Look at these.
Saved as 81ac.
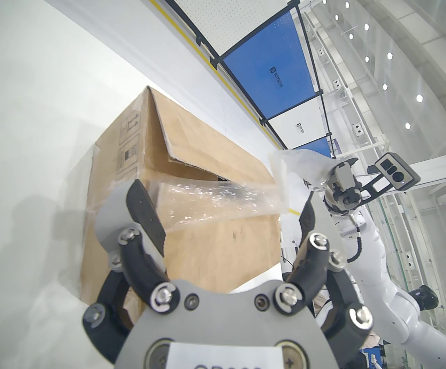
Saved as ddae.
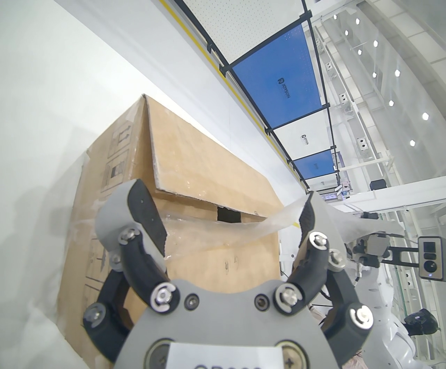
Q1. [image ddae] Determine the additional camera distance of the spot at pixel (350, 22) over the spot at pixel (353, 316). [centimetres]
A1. about 390.2 centimetres

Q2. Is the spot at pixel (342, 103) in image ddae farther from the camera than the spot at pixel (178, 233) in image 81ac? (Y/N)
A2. Y

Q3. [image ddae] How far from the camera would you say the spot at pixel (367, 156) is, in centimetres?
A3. about 465.7 centimetres

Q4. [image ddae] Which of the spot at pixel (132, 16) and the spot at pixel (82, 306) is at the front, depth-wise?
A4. the spot at pixel (82, 306)

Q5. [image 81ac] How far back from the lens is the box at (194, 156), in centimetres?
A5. about 16.4 centimetres

